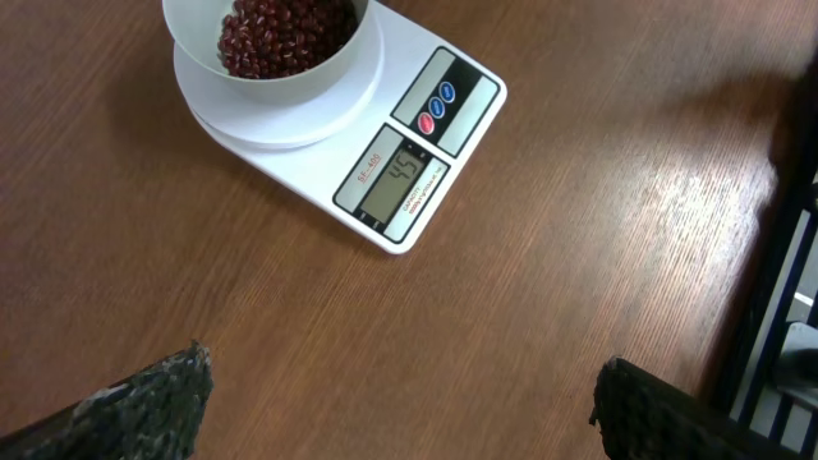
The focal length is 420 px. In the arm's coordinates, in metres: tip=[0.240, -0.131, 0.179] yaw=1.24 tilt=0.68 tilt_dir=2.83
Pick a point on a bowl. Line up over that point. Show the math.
Bowl: at (194, 32)
Going straight down, the gripper lands at: (411, 342)
Offset right in the image: about -0.135 m
Offset up in the image: about 0.185 m
Image right, in the arm's axes = (cos(yaw), sin(yaw)) = (cos(1.24), sin(1.24)) = (0.325, 0.946)
Image up, in the arm's axes = (-sin(yaw), cos(yaw)) = (-0.946, 0.325)
Move = offset right * image right + offset up * image up = -0.135 * (0.325, 0.946) + 0.185 * (-0.946, 0.325) = (-0.219, -0.068) m
Target = tip + move = (0.240, -0.131) + (-0.219, -0.068) = (0.021, -0.199) m
Distance to move = sqrt((-0.219)^2 + (-0.068)^2) = 0.229 m
Already lined up (within 0.02 m)? 0.229 >= 0.02, so no
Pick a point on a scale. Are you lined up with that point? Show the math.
Scale: at (367, 147)
Going straight down, the gripper lands at: (411, 342)
Offset right in the image: about -0.032 m
Offset up in the image: about 0.131 m
Image right, in the arm's axes = (cos(yaw), sin(yaw)) = (cos(1.24), sin(1.24)) = (0.325, 0.946)
Image up, in the arm's axes = (-sin(yaw), cos(yaw)) = (-0.946, 0.325)
Move = offset right * image right + offset up * image up = -0.032 * (0.325, 0.946) + 0.131 * (-0.946, 0.325) = (-0.134, 0.012) m
Target = tip + move = (0.240, -0.131) + (-0.134, 0.012) = (0.106, -0.119) m
Distance to move = sqrt((-0.134)^2 + 0.012^2) = 0.135 m
Lined up (within 0.02 m)? 0.135 >= 0.02, so no
